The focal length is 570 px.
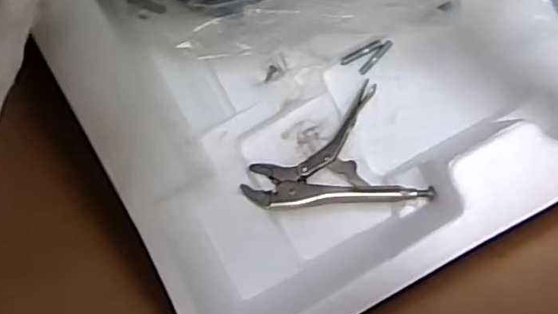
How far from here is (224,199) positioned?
22.20 inches

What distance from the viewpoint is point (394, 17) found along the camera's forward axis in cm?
56.6

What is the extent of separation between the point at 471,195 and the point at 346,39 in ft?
0.71

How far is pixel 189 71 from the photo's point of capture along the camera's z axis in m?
0.55

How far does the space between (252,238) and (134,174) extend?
17.1 centimetres

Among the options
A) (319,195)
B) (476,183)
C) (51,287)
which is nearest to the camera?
(51,287)

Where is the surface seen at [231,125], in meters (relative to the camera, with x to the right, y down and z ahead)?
(-0.046, -0.030, 0.552)

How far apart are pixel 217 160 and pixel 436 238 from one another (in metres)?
0.23

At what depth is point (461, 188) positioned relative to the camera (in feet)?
1.40

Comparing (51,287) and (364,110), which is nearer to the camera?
(51,287)

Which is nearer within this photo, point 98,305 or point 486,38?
point 98,305

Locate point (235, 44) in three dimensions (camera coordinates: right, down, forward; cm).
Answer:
(-3.8, -9.9, 49.6)

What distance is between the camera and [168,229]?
1.484 ft

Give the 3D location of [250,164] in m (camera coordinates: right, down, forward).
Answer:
(-0.028, 0.008, 0.565)

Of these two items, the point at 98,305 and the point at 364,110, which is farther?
the point at 364,110

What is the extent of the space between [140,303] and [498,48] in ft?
1.45

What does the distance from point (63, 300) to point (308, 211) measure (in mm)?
287

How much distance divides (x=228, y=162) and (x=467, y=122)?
0.26 metres

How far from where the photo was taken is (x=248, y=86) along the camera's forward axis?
0.56 m

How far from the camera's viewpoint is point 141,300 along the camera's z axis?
0.42 metres

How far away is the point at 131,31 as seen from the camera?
45.7cm

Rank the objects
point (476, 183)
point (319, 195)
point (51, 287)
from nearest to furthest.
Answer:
point (51, 287) < point (476, 183) < point (319, 195)

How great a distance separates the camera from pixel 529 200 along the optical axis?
422 mm
